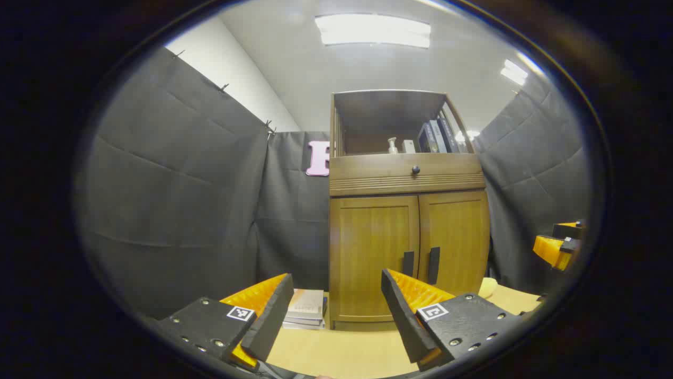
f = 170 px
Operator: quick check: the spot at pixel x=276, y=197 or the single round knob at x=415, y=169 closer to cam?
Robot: The single round knob at x=415, y=169 is closest.
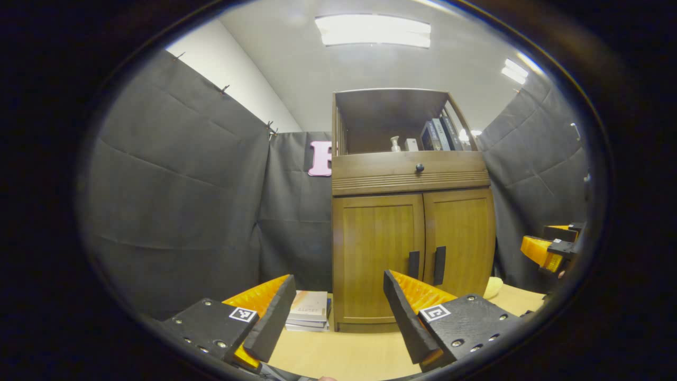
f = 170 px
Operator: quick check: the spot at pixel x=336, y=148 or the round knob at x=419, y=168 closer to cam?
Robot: The round knob at x=419, y=168 is closest.
